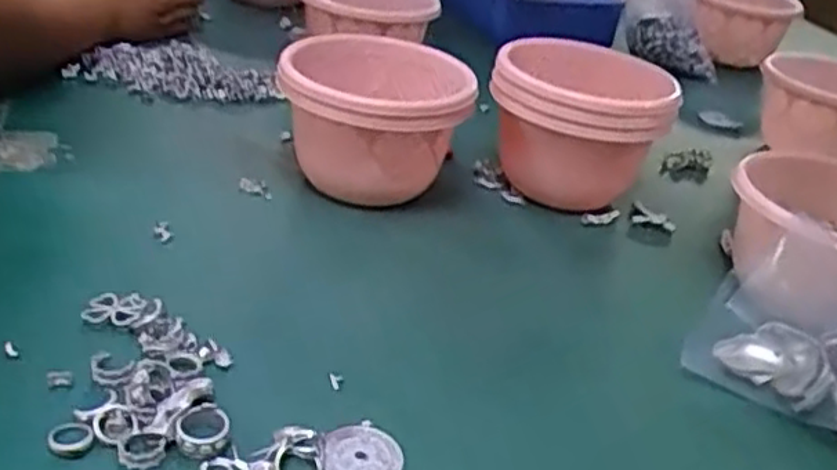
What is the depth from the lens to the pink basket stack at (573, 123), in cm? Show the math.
Opposite edges: (490, 94), (682, 94)
Physical size parallel to the image plane ≈ 16.4 cm
Size in the image = 682 - 490 = 192 px
Focal length ≈ 860 px
Depth = focal length × physical size / size in the image = 860 × 16.4 / 192 = 73.5 cm
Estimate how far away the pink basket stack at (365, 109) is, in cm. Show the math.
Opposite edges: (277, 83), (478, 85)
Physical size parallel to the image plane ≈ 16.5 cm
Size in the image = √((478 - 277)² + (85 - 83)²) = 201 px
Depth = focal length × physical size / size in the image = 860 × 16.5 / 201 = 70.6 cm
